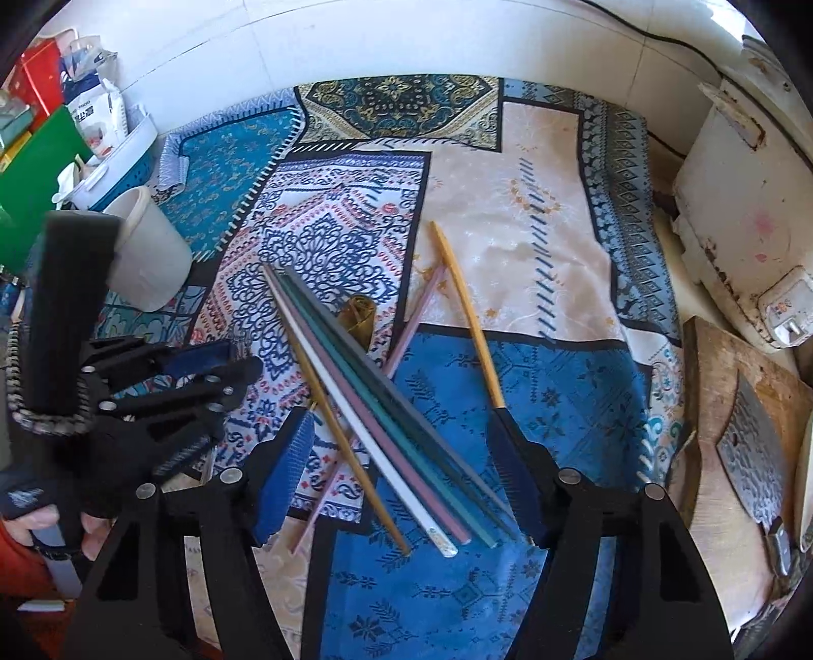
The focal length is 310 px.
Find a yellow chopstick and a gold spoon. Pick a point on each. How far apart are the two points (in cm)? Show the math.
Yellow chopstick: at (474, 326), depth ≈ 19.7 cm
Gold spoon: at (358, 312), depth ≈ 20.1 cm
Difference across the image ≈ 7.5 cm
Depth difference = 20.1 - 19.7 = 0.4 cm
Distance = √(difference across the image² + depth difference²) = √(7.5² + 0.4²) = 7.5 cm
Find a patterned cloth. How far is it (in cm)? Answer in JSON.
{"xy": [508, 202], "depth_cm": 24.6}
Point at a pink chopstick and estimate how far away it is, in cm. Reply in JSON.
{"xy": [417, 315], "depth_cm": 21.0}
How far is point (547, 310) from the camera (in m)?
0.21
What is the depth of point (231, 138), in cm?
34.9
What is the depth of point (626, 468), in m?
0.15
